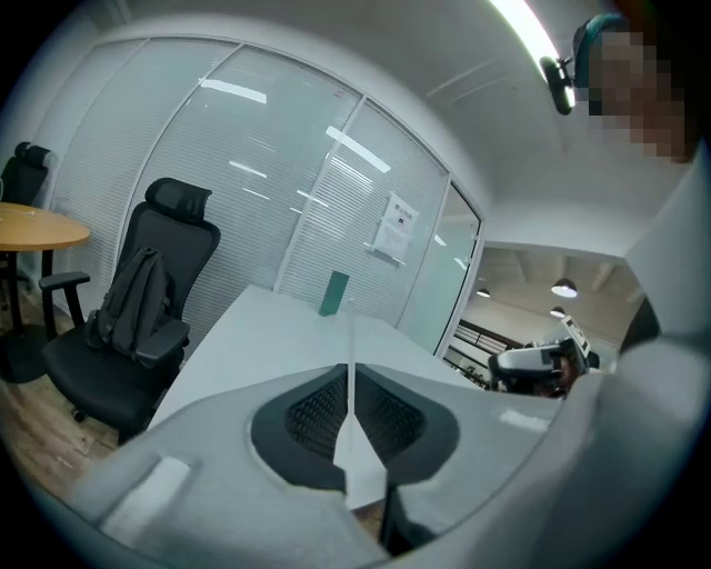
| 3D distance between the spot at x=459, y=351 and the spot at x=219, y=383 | 258 cm |
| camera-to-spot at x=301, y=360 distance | 42 cm |
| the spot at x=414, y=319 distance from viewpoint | 158 cm |
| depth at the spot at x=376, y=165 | 109 cm |
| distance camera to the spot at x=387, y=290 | 134 cm |
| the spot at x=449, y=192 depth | 151 cm |
